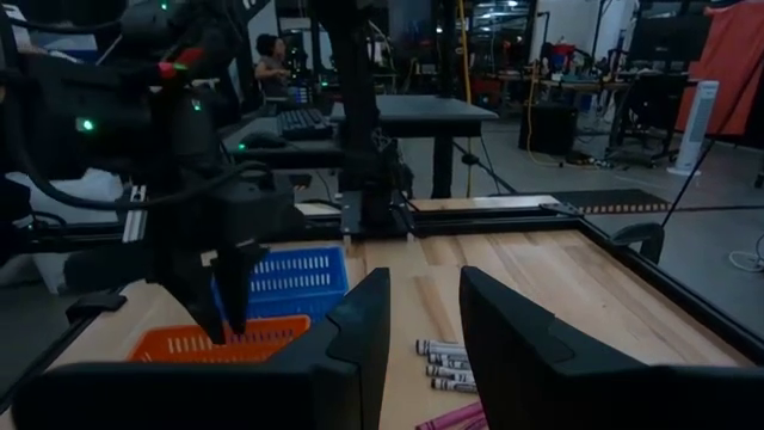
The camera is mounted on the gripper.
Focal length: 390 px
Question: I need the distance from the fingertips to the grey-white crayon at x=442, y=384.
Answer: The Euclidean distance from the gripper fingertips to the grey-white crayon at x=442, y=384 is 29.8cm.

Question: Does reaching the orange tray at x=179, y=344 mean moving the hand left or right?
Answer: To grasp the orange tray at x=179, y=344, the jaws have to slide left.

Question: How far forward is the blue tray at x=299, y=280, measured from the fingertips along where the gripper points?
Answer: The remaining forward travel before the fingers are even with the blue tray at x=299, y=280 is 35.7cm.

Question: What's the sideways correction so the jaws line up with the blue tray at x=299, y=280?
Answer: Lining my fingers up with the blue tray at x=299, y=280 takes a sideways move of 12.7cm to the left.

